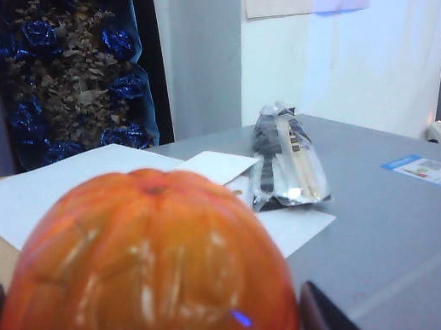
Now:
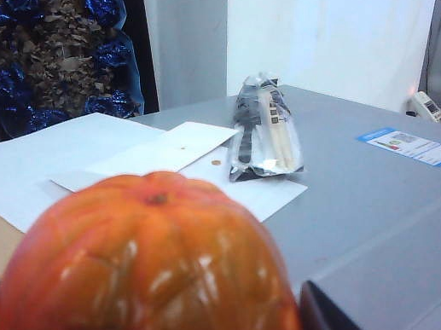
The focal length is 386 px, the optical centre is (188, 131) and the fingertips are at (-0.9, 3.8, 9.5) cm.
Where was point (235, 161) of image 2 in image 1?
[258, 190]
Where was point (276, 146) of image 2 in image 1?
[299, 174]
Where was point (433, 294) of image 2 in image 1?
out of view
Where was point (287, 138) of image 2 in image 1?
[310, 166]
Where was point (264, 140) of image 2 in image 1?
[286, 168]
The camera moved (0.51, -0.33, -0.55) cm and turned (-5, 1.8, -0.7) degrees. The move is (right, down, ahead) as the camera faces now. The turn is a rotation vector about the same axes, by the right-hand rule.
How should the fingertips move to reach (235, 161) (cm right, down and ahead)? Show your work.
Match in image 1: (258, 190)
Lens distortion: small
Corrected for the turn = (258, 190) rotated by (5, -1.8, 0.7) degrees = (244, 156)
Parallax in x = 244 - 235 = 9 px, too small to triangulate
Depth by eye ~ 26.0 cm
Right of the camera = (x - centre x) * depth / focal length = (235 - 188) * 26.0 / 386 = 3.2 cm
Down from the camera = (y - centre y) * depth / focal length = (161 - 131) * 26.0 / 386 = 2.0 cm
Offset = (right, down, depth) - fingertips = (3.2, 2.0, 26.0) - (-0.9, 3.8, 9.5) = (4.1, -1.8, 16.5) cm
Would closing now pinch that exact spot? no
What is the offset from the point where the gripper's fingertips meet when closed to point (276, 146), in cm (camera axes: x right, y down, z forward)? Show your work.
Match in image 1: (299, 174)
Lens distortion: small
Corrected for the turn = (299, 174) rotated by (5, -1.8, 0.7) degrees = (285, 141)
Parallax in x = 285 - 276 = 9 px, too small to triangulate
Depth by eye ~ 27.8 cm
Right of the camera = (x - centre x) * depth / focal length = (276 - 188) * 27.8 / 386 = 6.3 cm
Down from the camera = (y - centre y) * depth / focal length = (146 - 131) * 27.8 / 386 = 1.1 cm
Offset = (right, down, depth) - fingertips = (6.3, 1.1, 27.8) - (-0.9, 3.8, 9.5) = (7.2, -2.7, 18.3) cm
Would closing now pinch that exact spot? no
